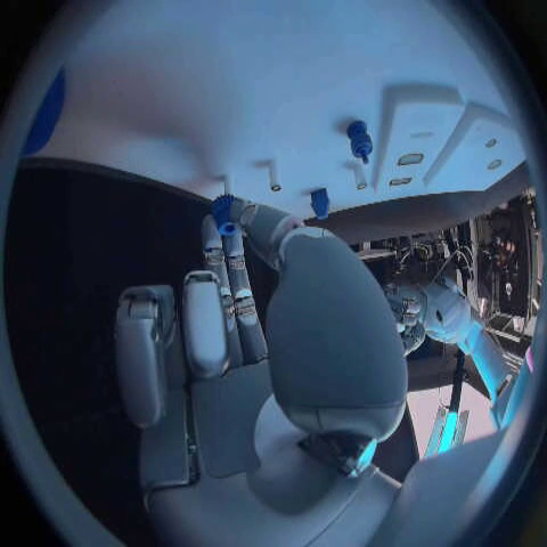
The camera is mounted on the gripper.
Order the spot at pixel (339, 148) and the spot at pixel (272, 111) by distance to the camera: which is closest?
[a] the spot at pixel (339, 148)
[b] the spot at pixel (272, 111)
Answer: b
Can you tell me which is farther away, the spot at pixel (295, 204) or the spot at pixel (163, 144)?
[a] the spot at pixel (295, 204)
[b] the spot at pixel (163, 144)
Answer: a
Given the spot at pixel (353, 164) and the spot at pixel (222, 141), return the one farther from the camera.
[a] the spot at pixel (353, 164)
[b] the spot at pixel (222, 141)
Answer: a
